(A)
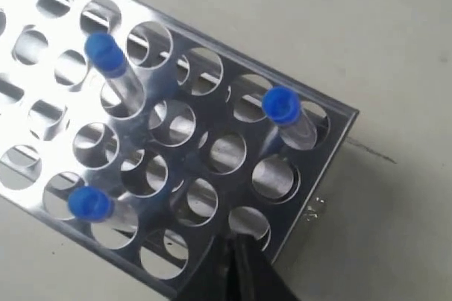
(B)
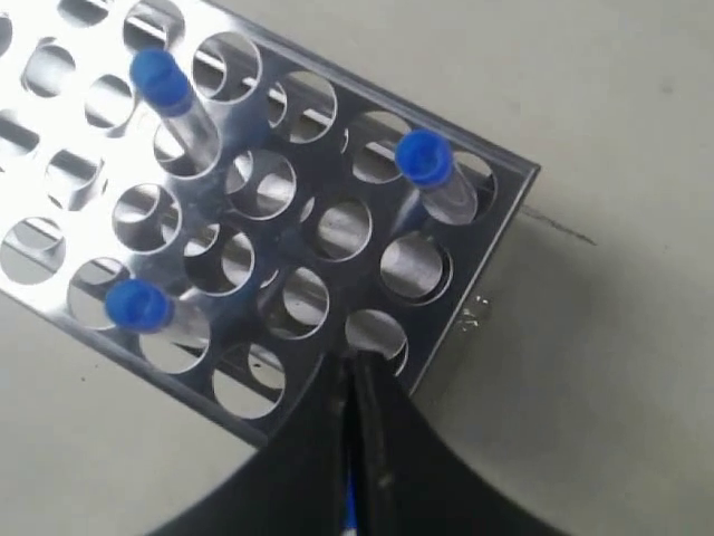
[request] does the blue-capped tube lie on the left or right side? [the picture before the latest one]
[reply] Left.
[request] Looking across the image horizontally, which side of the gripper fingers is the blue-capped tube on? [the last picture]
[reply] Left.
